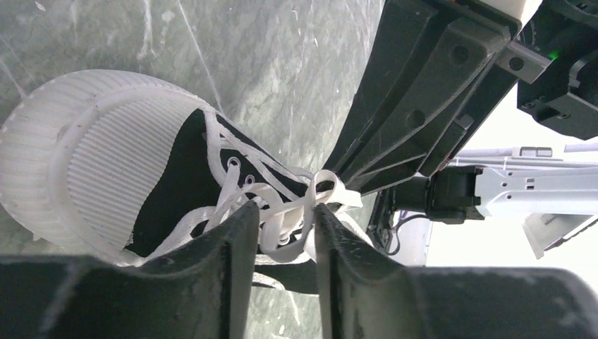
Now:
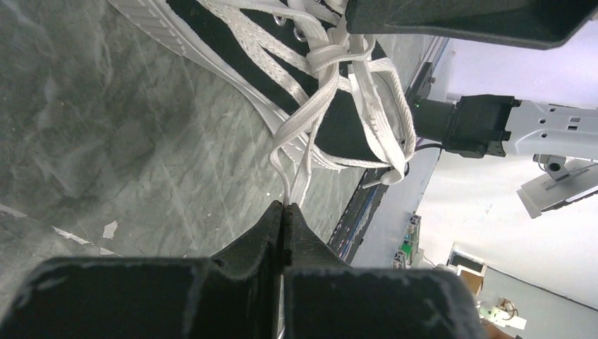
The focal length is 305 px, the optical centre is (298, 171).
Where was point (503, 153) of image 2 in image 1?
[481, 216]
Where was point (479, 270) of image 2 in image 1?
hidden
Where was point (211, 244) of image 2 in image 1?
out of view
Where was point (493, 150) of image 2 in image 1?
[472, 214]
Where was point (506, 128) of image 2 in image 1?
[476, 194]
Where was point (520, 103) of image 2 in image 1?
[482, 171]
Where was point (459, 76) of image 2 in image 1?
hidden
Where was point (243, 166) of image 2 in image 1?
hidden
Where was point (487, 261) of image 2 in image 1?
hidden
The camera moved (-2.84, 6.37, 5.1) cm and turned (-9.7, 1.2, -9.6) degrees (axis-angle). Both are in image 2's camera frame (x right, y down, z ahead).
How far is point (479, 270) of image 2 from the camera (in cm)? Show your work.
In image 1: hidden, so can't triangulate
Estimated depth ~ 231.3 cm
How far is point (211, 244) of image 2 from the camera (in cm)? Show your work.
In image 1: out of view, so can't triangulate
Estimated depth ~ 20.2 cm
